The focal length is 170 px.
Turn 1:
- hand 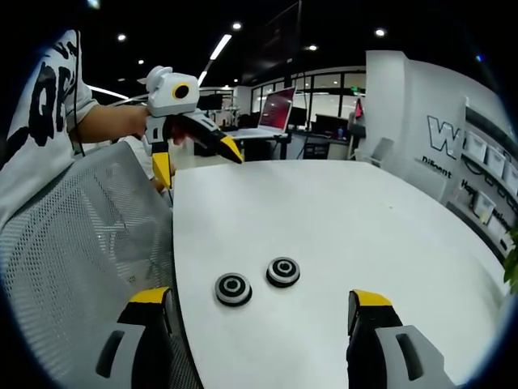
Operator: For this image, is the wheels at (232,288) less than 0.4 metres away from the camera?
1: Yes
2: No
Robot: 1
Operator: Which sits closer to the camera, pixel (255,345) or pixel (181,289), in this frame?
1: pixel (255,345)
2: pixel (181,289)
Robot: 1
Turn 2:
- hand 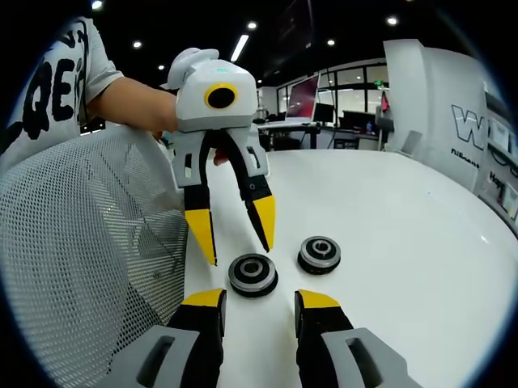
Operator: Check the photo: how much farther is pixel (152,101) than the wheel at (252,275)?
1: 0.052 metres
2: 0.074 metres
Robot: 1
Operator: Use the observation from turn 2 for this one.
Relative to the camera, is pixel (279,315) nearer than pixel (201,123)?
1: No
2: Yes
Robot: 2
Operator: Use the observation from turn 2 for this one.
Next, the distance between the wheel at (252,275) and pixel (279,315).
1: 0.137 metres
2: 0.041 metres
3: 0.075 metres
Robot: 2
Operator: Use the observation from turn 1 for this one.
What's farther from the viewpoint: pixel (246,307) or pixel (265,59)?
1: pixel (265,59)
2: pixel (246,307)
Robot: 1
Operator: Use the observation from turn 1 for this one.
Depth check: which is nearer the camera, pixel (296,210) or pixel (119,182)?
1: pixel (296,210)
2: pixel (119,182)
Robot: 2
